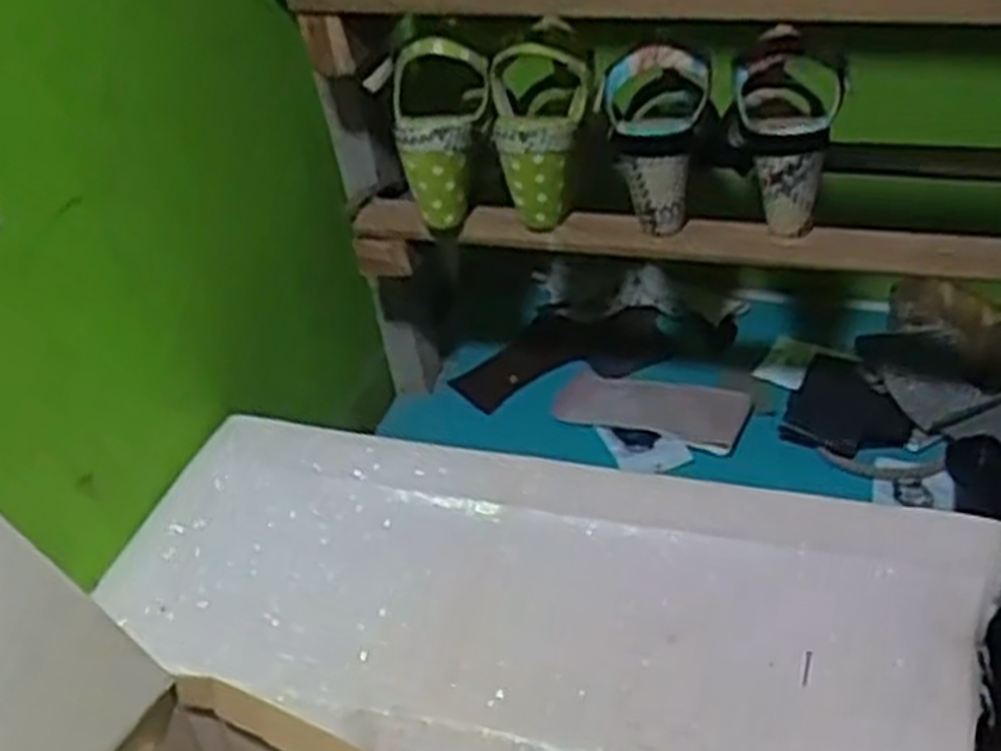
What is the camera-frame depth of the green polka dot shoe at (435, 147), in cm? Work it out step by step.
Opposite edges: (439, 36), (439, 235)
True span across the view ≈ 15.7 cm
Apparent span = 235 - 36 = 199 px
Focal length ≈ 1100 px
Depth = focal length · true span / apparent span = 1100 · 15.7 / 199 = 86.8 cm
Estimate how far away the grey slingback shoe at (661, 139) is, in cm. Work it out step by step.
Opposite edges: (679, 45), (643, 229)
True span across the view ≈ 14.4 cm
Apparent span = √((679 - 643)² + (229 - 45)²) = 187 px
Depth = focal length · true span / apparent span = 1100 · 14.4 / 187 = 84.7 cm
